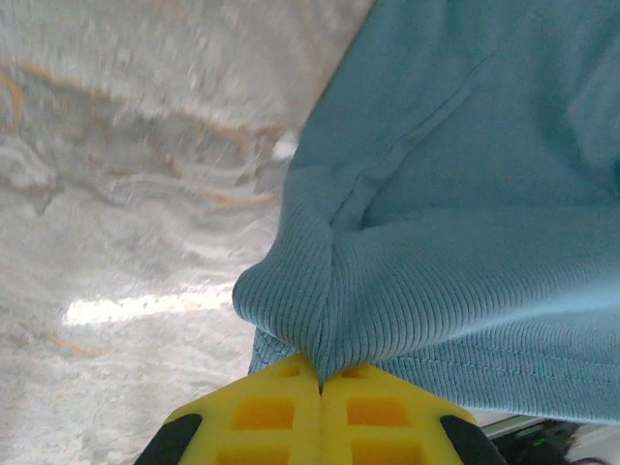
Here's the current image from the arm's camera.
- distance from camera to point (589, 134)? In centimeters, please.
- 27.5cm.
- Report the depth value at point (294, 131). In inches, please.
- 8.9in.
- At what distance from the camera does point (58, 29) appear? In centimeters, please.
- 16.6cm.
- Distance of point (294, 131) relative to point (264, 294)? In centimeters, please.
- 15.8cm.
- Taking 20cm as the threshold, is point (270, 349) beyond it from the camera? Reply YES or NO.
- NO.
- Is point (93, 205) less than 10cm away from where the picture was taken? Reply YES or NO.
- NO.
